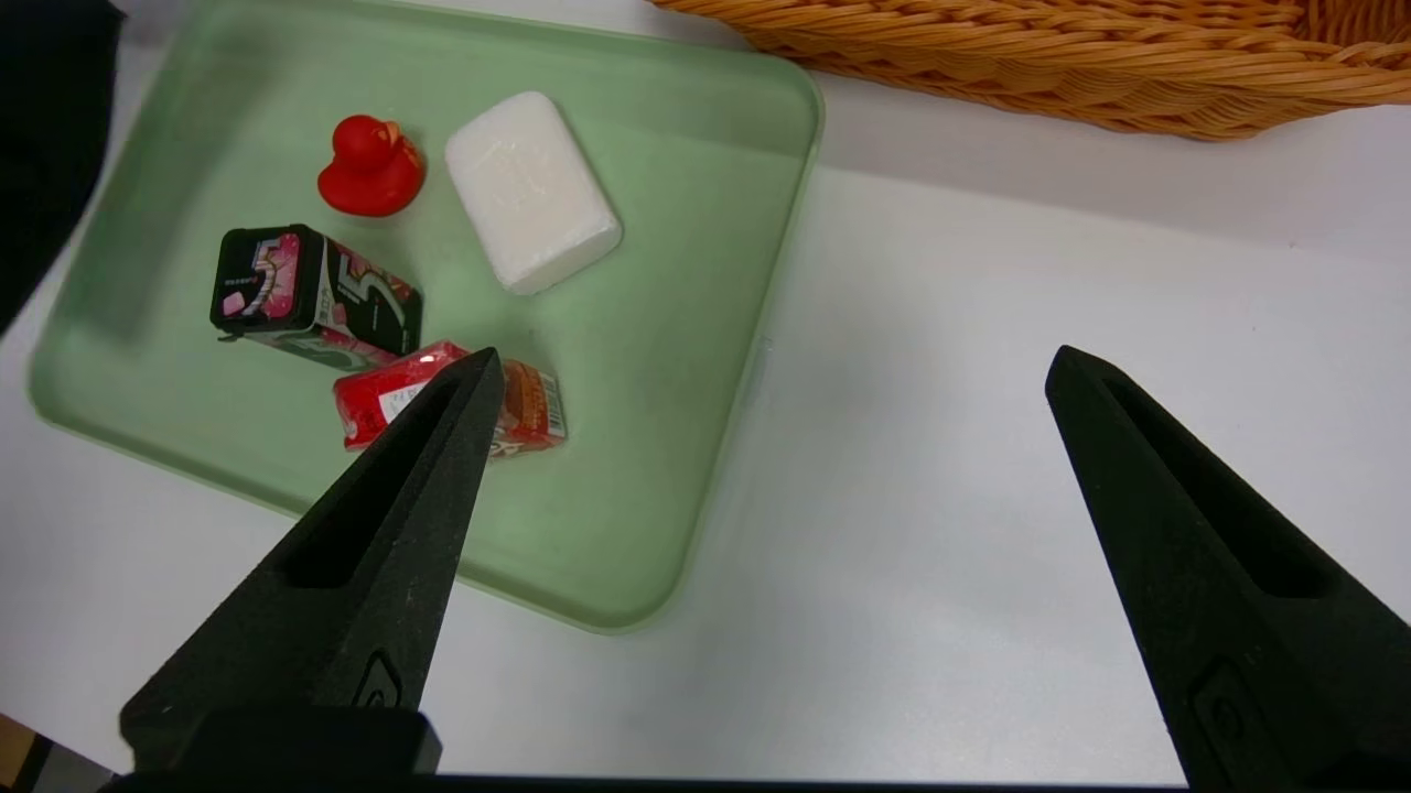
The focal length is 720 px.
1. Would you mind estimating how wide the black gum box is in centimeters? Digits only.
5.2
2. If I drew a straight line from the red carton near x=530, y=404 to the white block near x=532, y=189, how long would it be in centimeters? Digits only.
10.3
